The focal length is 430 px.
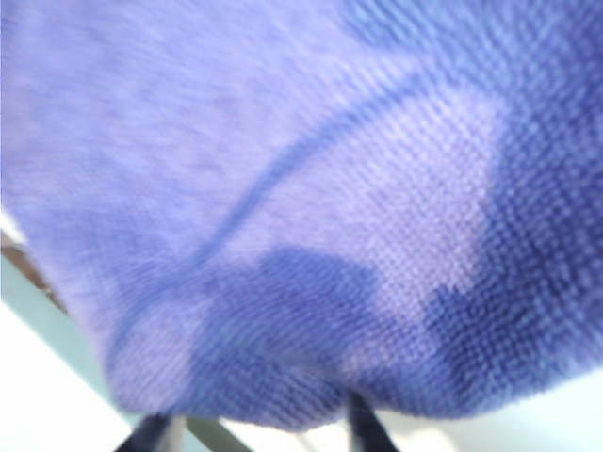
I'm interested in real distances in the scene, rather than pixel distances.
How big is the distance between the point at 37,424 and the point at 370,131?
28.6 centimetres

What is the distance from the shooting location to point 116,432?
21.8 centimetres

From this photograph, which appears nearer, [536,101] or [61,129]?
[536,101]

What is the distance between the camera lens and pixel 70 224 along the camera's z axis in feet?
0.409

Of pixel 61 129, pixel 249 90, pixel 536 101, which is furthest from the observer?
pixel 61 129

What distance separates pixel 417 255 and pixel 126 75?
80 mm

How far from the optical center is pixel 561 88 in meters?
0.064

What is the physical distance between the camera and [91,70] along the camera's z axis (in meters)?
0.107

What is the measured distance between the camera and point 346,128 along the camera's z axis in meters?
0.085

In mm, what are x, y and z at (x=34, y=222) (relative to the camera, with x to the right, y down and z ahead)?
(-81, -1, 128)

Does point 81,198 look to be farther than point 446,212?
Yes

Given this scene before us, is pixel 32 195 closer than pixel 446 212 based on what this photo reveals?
No

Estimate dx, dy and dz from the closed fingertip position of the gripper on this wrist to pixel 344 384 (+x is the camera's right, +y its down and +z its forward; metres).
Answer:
(0.017, -0.001, 0.002)

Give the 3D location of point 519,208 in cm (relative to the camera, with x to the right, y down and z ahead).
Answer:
(3.6, -0.3, 7.3)

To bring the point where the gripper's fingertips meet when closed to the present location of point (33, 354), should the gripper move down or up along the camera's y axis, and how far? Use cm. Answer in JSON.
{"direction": "down", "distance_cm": 3.5}

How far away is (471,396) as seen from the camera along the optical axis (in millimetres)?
84

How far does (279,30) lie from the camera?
8.4cm

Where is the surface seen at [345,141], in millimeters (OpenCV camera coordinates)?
(8, -17, 86)

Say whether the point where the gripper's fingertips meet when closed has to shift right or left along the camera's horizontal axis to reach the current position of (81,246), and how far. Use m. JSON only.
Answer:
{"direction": "left", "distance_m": 0.056}

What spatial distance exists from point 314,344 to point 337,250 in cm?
2.3

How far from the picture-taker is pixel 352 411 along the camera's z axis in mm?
91

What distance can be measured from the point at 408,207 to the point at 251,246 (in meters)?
0.040

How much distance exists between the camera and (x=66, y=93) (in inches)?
4.41

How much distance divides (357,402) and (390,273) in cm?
2.8

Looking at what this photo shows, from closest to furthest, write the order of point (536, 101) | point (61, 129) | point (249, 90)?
1. point (536, 101)
2. point (249, 90)
3. point (61, 129)

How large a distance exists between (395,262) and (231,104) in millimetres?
50

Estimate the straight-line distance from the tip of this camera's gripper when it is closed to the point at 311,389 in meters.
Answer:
0.011
